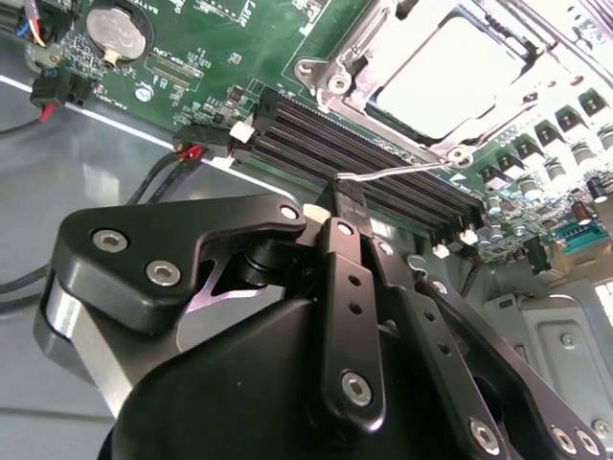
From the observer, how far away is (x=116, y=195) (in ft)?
0.494

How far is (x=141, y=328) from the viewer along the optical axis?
0.069 metres

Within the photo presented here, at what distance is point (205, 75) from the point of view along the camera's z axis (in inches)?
5.92

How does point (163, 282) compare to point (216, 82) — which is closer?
point (163, 282)

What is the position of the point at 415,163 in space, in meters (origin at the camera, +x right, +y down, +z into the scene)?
(0.055, -0.032, 0.189)

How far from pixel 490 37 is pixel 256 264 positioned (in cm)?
10.9

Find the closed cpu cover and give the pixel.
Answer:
(330, 80)

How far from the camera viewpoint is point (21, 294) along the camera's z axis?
0.376 feet

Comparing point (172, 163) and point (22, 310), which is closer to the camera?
point (22, 310)

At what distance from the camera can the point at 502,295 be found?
0.854ft

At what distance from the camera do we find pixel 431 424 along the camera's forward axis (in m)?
0.070

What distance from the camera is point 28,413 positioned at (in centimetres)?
10.5

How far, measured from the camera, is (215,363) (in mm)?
64

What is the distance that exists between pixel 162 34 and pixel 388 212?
14.4cm

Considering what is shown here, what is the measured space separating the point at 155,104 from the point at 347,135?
85 mm

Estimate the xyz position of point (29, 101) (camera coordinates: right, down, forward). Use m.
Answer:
(-0.100, -0.046, 0.135)
